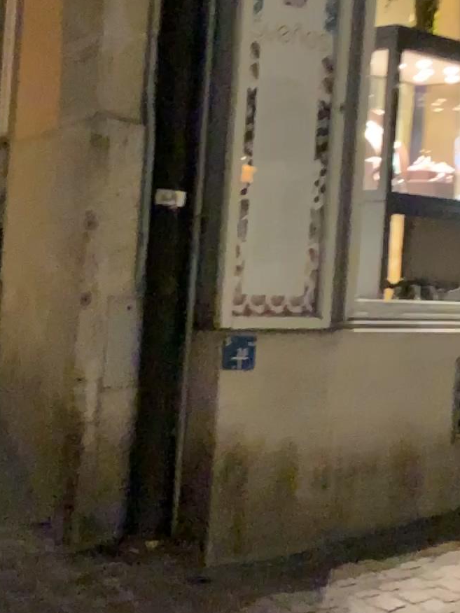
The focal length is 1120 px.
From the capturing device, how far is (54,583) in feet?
10.9

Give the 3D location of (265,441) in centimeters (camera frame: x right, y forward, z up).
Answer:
(12, 387, -46)

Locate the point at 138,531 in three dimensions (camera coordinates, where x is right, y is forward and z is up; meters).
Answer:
(-0.30, 3.78, -0.74)

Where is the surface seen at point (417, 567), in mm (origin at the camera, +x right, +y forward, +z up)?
(629, 3875, -876)

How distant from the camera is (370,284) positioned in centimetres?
454

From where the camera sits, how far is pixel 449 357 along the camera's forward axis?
4.59 meters

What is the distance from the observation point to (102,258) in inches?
146

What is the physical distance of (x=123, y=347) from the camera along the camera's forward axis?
374 cm

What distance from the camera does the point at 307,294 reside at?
158 inches

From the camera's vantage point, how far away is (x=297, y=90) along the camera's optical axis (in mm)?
3863

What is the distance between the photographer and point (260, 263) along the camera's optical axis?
3.85 meters

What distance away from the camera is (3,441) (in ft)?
15.1
